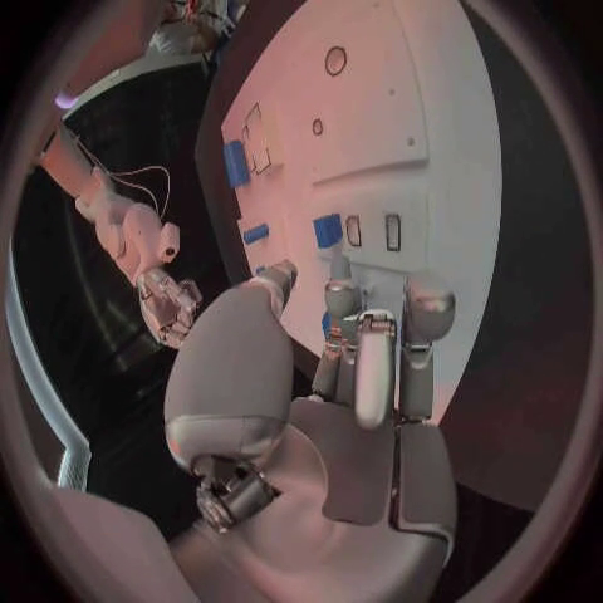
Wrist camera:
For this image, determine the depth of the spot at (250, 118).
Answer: It's 6.4 inches away.
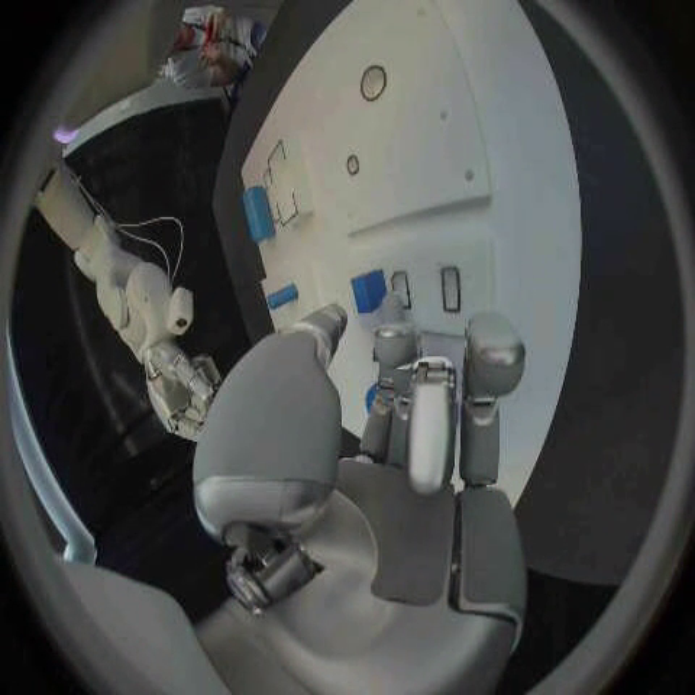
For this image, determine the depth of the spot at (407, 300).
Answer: It's 5.3 inches away.
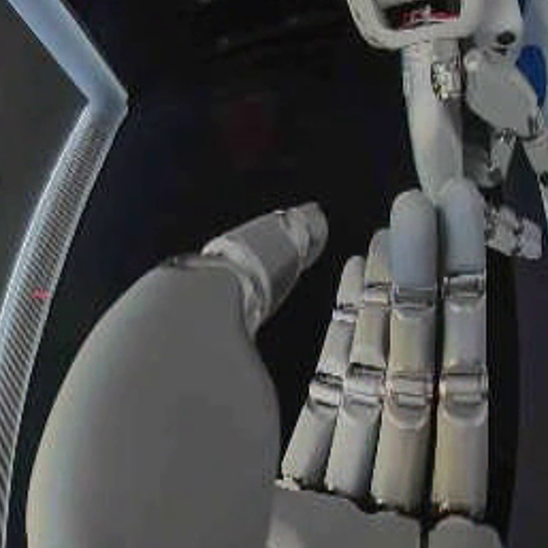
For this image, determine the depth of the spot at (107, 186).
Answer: It's 47.0 inches away.
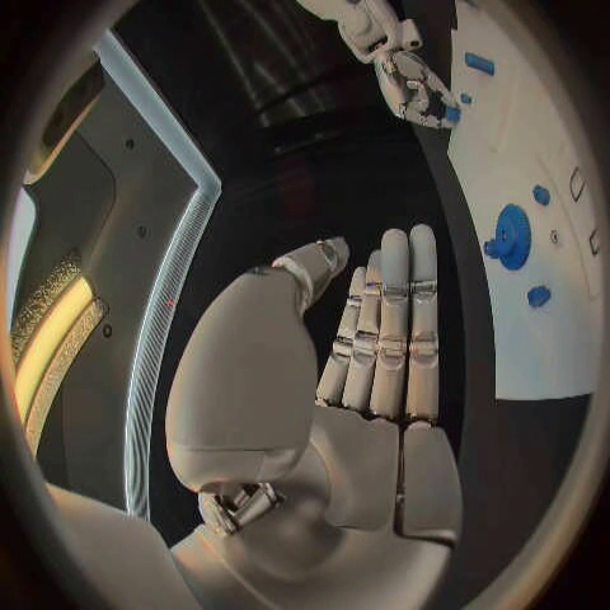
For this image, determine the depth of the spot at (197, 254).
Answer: It's 44.9 inches away.
